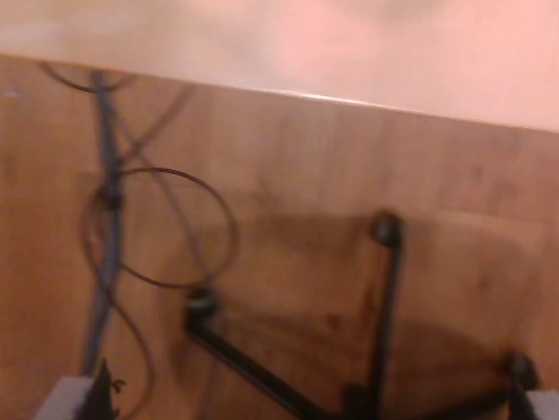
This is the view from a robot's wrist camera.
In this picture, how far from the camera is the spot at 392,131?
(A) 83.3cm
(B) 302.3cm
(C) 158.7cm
(A) 83.3cm
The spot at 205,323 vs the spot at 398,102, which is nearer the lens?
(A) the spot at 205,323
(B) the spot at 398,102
(B) the spot at 398,102
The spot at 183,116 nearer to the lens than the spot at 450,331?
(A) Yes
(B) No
(A) Yes
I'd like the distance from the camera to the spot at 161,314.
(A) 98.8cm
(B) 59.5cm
(A) 98.8cm
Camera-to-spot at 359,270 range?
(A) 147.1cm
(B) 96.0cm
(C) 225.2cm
(B) 96.0cm
